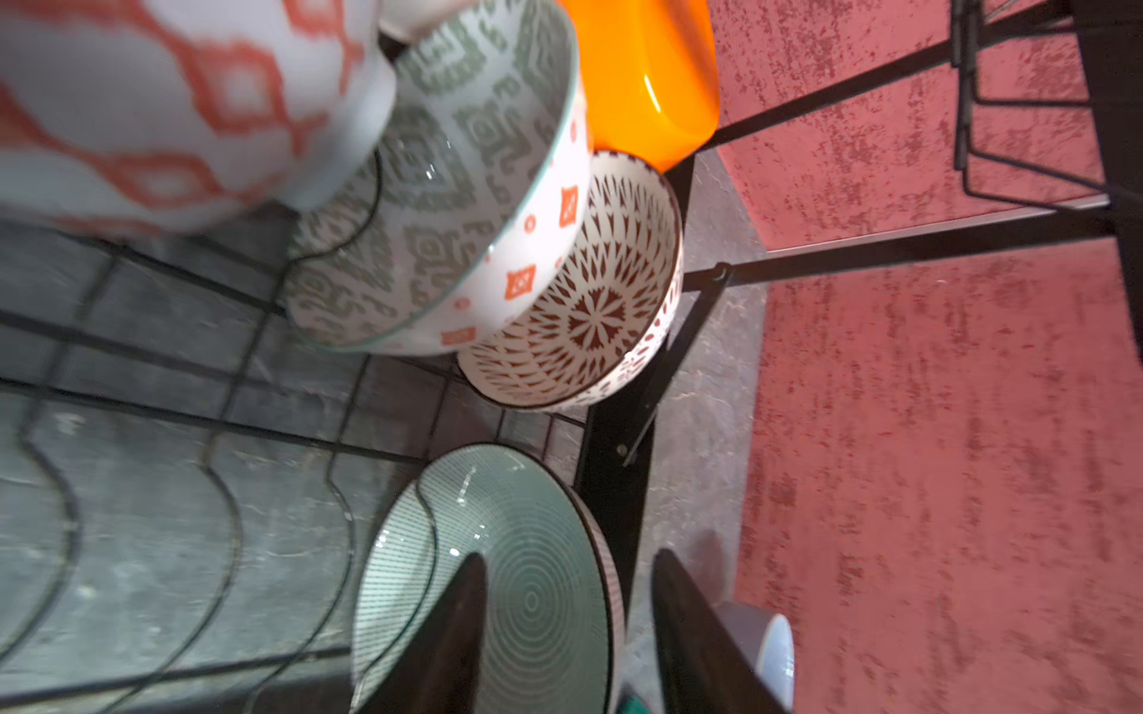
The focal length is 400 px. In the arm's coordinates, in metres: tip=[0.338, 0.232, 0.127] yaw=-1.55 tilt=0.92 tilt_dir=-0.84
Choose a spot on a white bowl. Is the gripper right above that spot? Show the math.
White bowl: pixel (581, 343)
Going straight down, the gripper lands at: (369, 485)
Gap right in the picture ≈ 0.083 m
Gap up in the picture ≈ 0.060 m
Picture right, in the arm's axes = (cos(yaw), sin(yaw)) = (cos(-1.55), sin(-1.55)) = (0.021, -1.000)
Picture up, in the arm's axes = (-sin(yaw), cos(yaw)) = (1.000, 0.021)
Move = gap right × picture right + gap up × picture up = 0.083 × (0.021, -1.000) + 0.060 × (1.000, 0.021) = (0.062, -0.082) m
Target = tip + move = (0.338, 0.232) + (0.062, -0.082) = (0.400, 0.150) m
Distance to move = √(0.062² + (-0.082)²) = 0.103 m
Lined up (within 0.02 m)? 0.103 ≥ 0.02, so no
